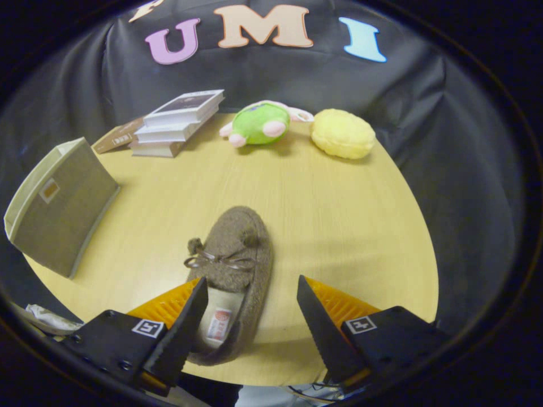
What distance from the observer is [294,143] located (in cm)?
45.9

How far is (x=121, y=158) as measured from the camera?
41.1 centimetres

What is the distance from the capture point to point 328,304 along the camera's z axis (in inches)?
3.79

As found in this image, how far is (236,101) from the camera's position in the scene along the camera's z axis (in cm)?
66.7

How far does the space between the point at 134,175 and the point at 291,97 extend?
637mm

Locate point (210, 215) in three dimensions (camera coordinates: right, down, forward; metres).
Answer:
(-0.105, 0.024, 0.307)

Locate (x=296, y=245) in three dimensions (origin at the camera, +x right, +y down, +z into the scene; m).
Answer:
(0.038, 0.072, 0.276)

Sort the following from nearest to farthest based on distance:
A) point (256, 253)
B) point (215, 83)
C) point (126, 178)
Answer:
point (256, 253) < point (126, 178) < point (215, 83)

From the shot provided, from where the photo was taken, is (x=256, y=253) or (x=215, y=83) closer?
(x=256, y=253)

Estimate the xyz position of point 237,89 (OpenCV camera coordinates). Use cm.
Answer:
(-12.7, -54.3, 62.1)

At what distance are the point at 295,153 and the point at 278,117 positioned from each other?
108 mm

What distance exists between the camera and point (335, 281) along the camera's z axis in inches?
9.21

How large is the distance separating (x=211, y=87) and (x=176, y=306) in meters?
0.865

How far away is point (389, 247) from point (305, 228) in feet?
0.544

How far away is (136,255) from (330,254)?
31.6cm

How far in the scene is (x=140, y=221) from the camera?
286mm

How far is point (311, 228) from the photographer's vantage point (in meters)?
0.299

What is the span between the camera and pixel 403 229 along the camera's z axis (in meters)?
0.303

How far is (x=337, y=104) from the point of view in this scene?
609 millimetres

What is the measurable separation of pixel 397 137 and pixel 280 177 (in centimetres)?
67.6

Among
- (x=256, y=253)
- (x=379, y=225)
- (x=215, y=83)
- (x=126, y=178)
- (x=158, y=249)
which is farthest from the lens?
(x=215, y=83)

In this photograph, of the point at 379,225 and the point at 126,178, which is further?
the point at 126,178

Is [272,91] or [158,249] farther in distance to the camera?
[272,91]
